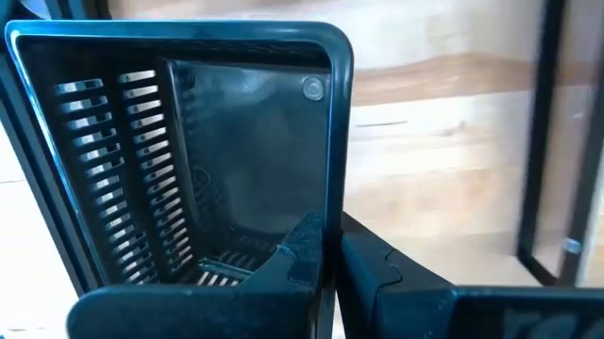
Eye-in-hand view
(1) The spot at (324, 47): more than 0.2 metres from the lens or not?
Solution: no
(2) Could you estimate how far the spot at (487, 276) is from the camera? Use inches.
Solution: approx. 8.2 inches
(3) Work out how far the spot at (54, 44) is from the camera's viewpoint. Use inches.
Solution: approx. 4.2 inches
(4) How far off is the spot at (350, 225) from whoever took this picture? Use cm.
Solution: approx. 9.1 centimetres
